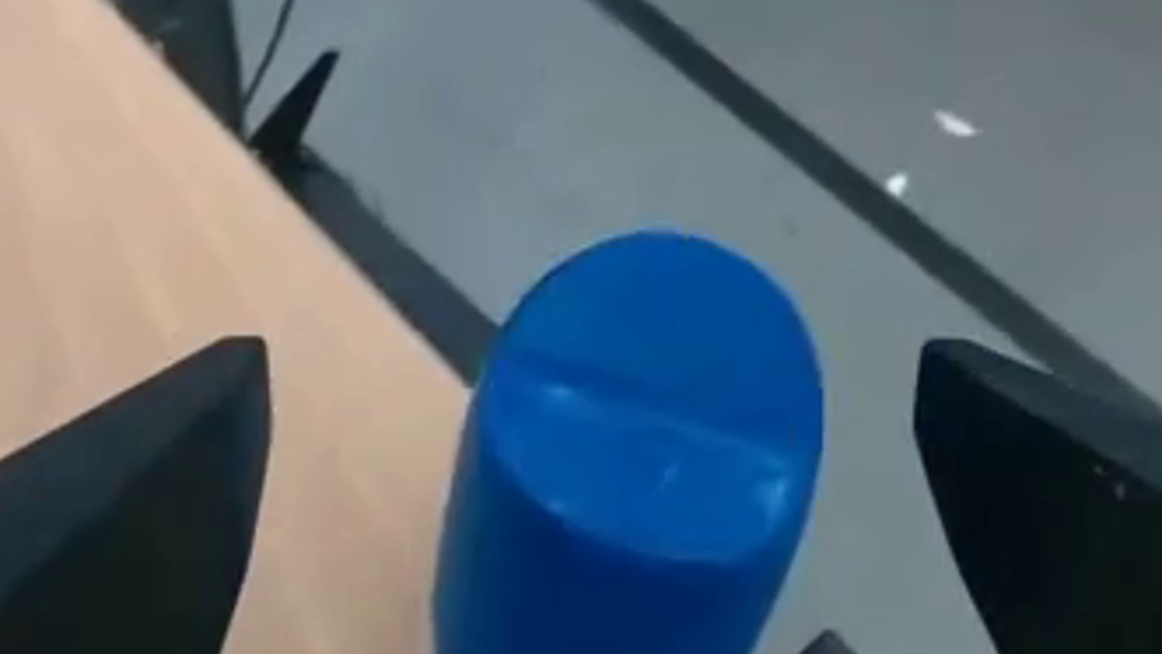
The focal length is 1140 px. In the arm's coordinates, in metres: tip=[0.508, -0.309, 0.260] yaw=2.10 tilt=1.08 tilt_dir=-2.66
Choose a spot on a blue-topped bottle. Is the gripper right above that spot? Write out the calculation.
Blue-topped bottle: pixel (631, 466)
Spot straight below the gripper: (589, 452)
Offset right in the picture ≈ 0.005 m
Offset up in the picture ≈ -0.002 m
Picture right, in the arm's axes = (cos(yaw), sin(yaw)) = (cos(2.10), sin(2.10)) = (-0.505, 0.863)
Picture up, in the arm's axes = (-sin(yaw), cos(yaw)) = (-0.863, -0.505)
Move = offset right · picture right + offset up · picture up = 0.005 · (-0.505, 0.863) + (-0.002) · (-0.863, -0.505) = (-0.001, 0.005) m
New position = tip + move = (0.508, -0.309) + (-0.001, 0.005) = (0.507, -0.304) m
Length of the move = √((-0.001)² + 0.005²) = 0.005 m
Lined up (within 0.02 m)? 0.005 < 0.02, so yes
